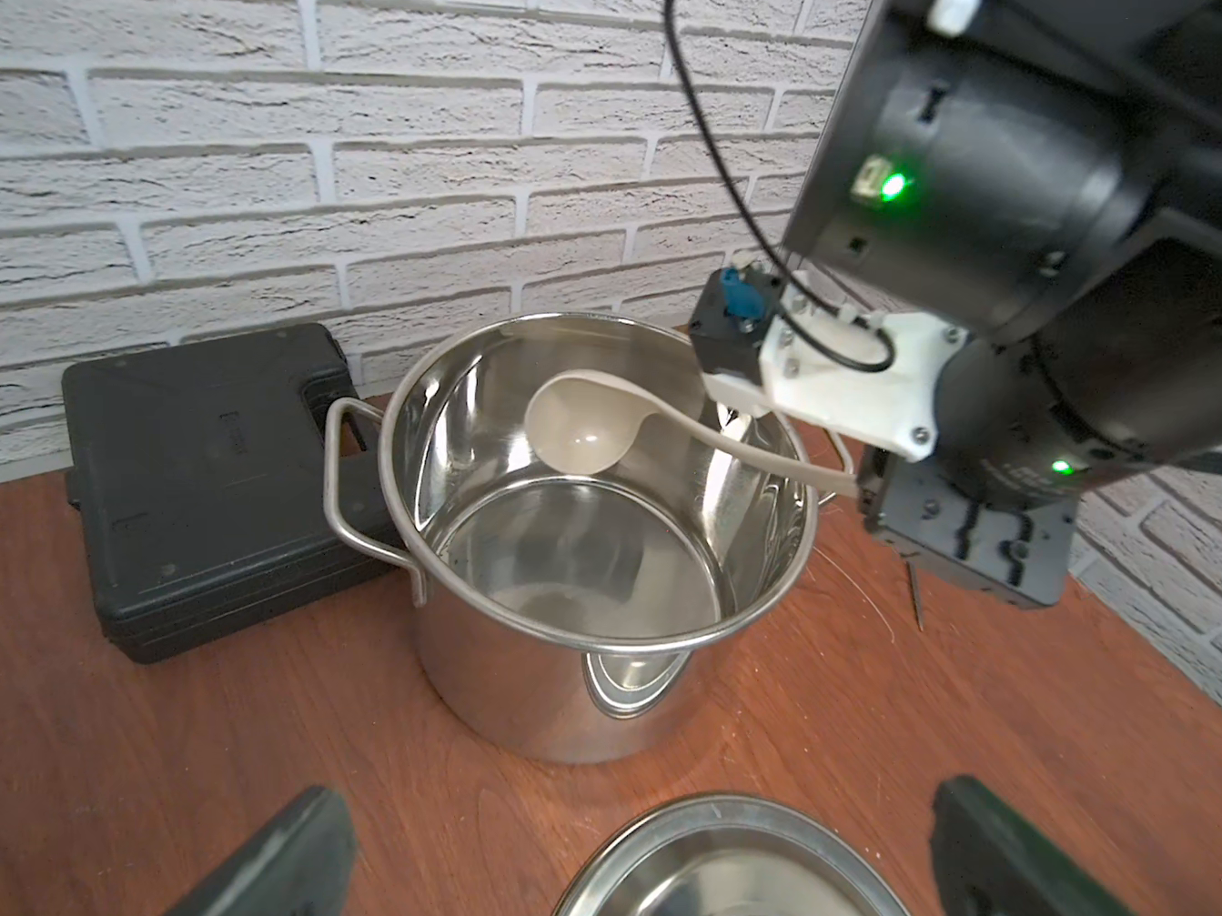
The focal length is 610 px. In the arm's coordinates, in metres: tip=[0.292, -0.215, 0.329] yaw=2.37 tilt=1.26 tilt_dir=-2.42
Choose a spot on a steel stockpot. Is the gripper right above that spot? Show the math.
Steel stockpot: pixel (540, 706)
Where the gripper would land: below the image
Error right in the image: about -0.003 m
Error up in the image: about 0.120 m
Image right, in the arm's axes = (cos(yaw), sin(yaw)) = (cos(2.37), sin(2.37)) = (-0.717, 0.697)
Image up, in the arm's axes = (-sin(yaw), cos(yaw)) = (-0.697, -0.717)
Move = error right * image right + error up * image up = -0.003 * (-0.717, 0.697) + 0.120 * (-0.697, -0.717) = (-0.081, -0.088) m
Target = tip + move = (0.292, -0.215) + (-0.081, -0.088) = (0.211, -0.303) m
Length of the move = sqrt((-0.081)^2 + (-0.088)^2) = 0.120 m
Lined up (within 0.02 m)? 0.120 >= 0.02, so no
